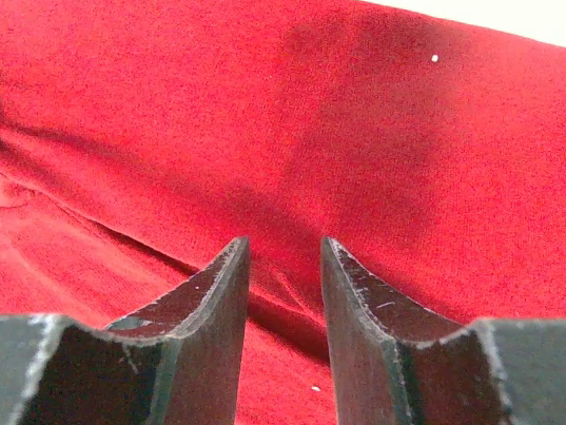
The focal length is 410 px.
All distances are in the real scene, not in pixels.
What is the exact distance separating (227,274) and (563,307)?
12.3 cm

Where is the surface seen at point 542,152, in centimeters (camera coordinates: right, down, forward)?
(8.9, -2.1, 13.9)

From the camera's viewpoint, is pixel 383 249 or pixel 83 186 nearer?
pixel 383 249

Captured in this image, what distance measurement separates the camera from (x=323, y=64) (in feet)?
0.526

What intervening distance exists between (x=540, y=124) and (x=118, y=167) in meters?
0.174

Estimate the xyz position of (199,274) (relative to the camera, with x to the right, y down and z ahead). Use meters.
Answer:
(-0.021, 0.016, 0.107)

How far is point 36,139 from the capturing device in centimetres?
20.2

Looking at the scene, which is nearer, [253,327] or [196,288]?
[196,288]

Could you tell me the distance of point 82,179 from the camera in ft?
0.644

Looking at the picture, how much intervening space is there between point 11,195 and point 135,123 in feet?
0.276

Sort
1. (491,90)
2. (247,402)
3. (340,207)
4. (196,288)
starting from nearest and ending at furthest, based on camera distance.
(196,288), (491,90), (340,207), (247,402)

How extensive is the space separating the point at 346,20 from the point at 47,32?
14.5cm

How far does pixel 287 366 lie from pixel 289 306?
1.14 inches

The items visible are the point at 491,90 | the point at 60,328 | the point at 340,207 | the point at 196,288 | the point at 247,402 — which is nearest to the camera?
the point at 60,328

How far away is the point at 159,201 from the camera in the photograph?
188 millimetres

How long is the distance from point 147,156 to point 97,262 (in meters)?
0.060

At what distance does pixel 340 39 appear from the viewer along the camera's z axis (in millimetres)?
156

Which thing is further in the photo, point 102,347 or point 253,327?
point 253,327

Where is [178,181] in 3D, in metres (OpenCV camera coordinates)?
(-0.047, -0.014, 0.186)

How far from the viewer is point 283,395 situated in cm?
18.9

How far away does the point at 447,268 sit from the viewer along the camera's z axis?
15.7cm

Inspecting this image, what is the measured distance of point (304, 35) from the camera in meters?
0.161

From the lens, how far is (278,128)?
0.559ft
